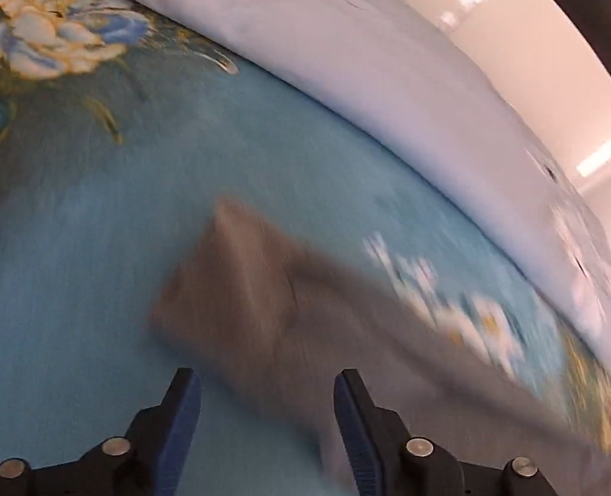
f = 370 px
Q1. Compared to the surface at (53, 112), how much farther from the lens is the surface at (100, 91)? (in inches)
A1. Just about 1.2 in.

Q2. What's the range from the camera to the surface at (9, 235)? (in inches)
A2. Somewhere near 5.5 in.

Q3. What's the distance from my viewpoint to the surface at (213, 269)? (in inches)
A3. The surface at (213, 269) sits about 7.6 in away.

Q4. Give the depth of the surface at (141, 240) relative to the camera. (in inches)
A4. 7.2 in from the camera.

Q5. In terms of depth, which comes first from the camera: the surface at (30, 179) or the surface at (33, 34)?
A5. The surface at (30, 179).

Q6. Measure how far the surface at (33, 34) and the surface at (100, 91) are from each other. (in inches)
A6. They're about 4.5 in apart.

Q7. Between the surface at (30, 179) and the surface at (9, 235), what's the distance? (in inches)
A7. Around 1.5 in, point to point.

